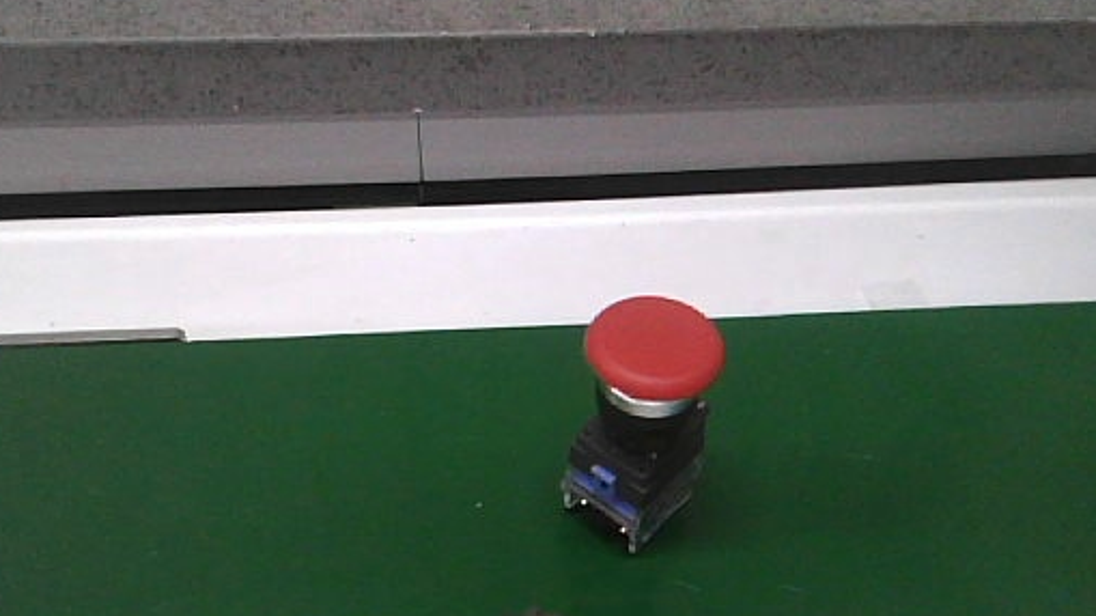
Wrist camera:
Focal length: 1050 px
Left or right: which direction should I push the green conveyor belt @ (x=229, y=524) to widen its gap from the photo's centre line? Left
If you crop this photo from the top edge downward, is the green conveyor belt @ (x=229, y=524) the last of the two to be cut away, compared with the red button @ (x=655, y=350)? Yes
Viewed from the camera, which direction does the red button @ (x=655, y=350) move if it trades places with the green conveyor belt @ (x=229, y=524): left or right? Left
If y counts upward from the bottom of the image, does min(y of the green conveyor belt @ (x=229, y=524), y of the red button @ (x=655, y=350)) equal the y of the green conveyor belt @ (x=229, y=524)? Yes
